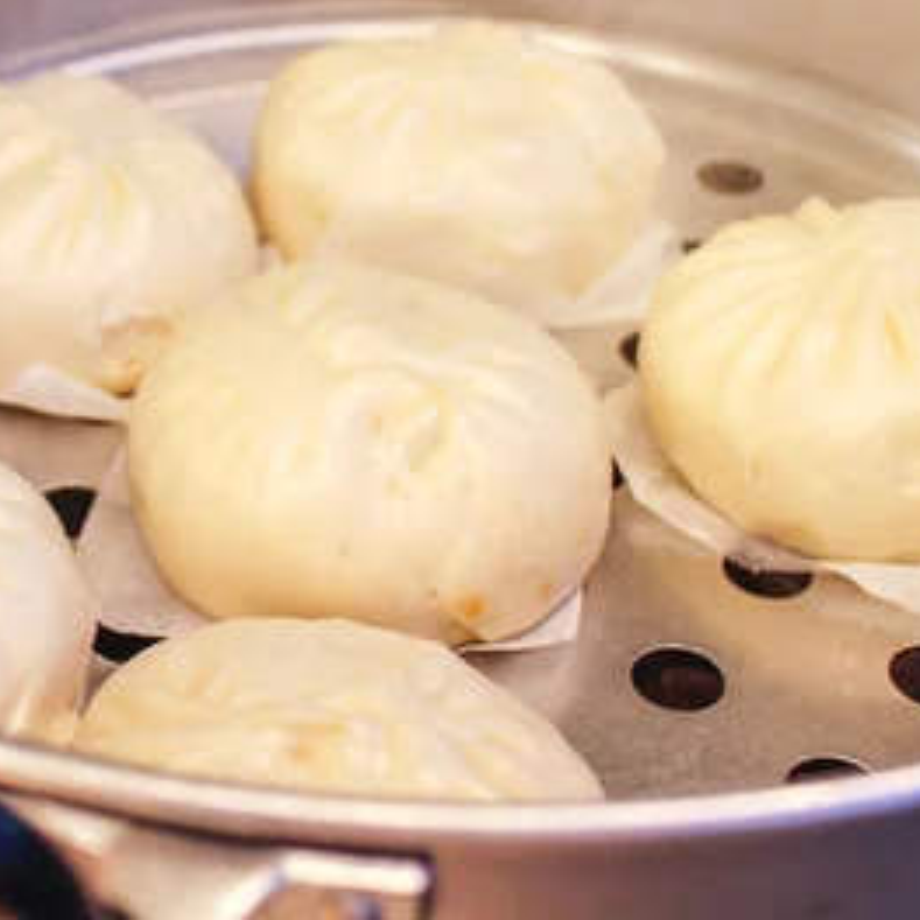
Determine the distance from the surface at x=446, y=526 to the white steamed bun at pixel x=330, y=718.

Around 8 cm, point to point.

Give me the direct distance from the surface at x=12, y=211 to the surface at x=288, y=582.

Around 14 cm, point to point.

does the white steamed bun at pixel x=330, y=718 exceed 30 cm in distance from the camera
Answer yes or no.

yes

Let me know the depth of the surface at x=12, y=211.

Its depth is about 77 cm.

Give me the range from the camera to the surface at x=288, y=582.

Close to 69 cm.

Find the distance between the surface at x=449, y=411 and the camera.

It's about 70 cm away.

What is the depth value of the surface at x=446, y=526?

Roughly 69 cm.

